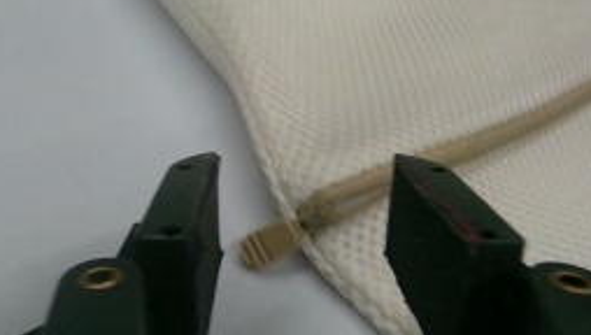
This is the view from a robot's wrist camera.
Of the tan zipper near column 510, row 129 and pixel column 147, row 70, the more remote from the camera is the tan zipper near column 510, row 129.
Of pixel column 440, row 287 and pixel column 587, row 105, the more remote from the camera is pixel column 587, row 105.
Of pixel column 561, row 38 and pixel column 566, row 240, the more remote from the camera is pixel column 561, row 38.
Of pixel column 410, row 215 and pixel column 254, row 278, the more remote from the camera is pixel column 254, row 278.
